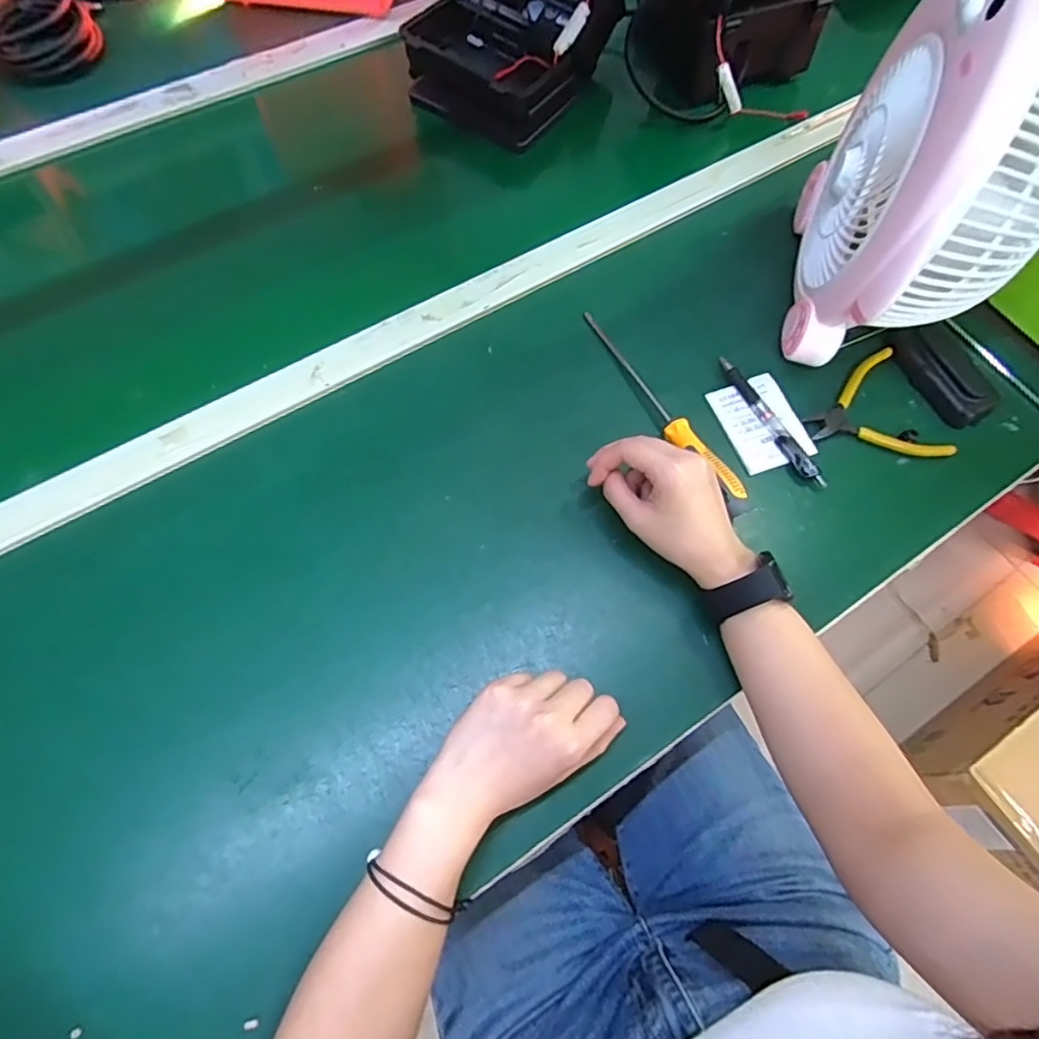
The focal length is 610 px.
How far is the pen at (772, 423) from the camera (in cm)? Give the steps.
Edges: (726, 358), (819, 488)
True size parallel to the image plane ≈ 14.1 cm
Apparent size = sqrt((819 - 726)^2 + (488 - 358)^2) = 160 px
Distance from the camera = focal length * true size / apparent size = 610 * 14.1 / 160 = 53.8 cm
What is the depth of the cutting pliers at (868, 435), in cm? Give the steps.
Edges: (882, 347), (953, 456)
True size parallel to the image plane ≈ 11.5 cm
Apparent size = sqrt((953 - 882)^2 + (456 - 347)^2) = 130 px
Distance from the camera = focal length * true size / apparent size = 610 * 11.5 / 130 = 54.0 cm
